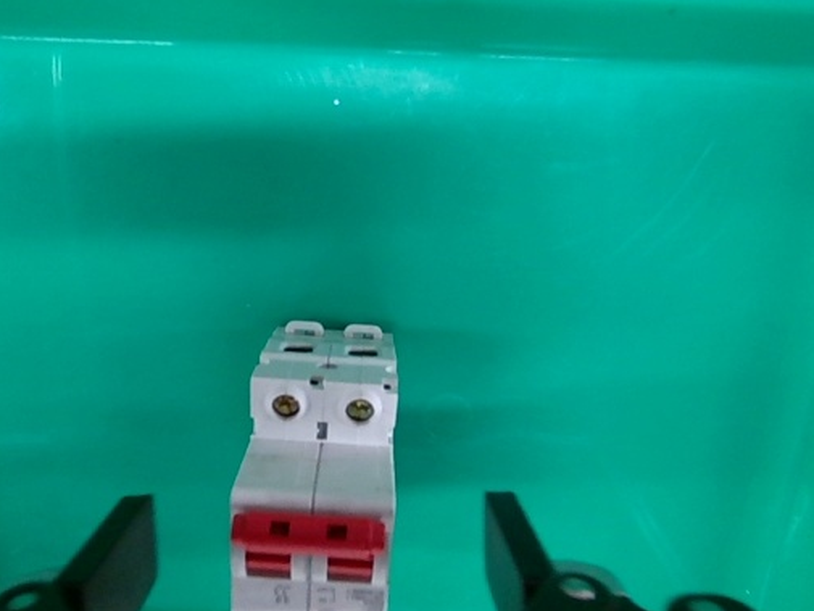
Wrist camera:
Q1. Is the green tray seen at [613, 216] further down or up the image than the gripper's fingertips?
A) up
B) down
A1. A

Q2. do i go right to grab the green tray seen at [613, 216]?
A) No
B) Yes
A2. B

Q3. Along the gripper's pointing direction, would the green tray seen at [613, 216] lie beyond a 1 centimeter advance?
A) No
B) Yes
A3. B

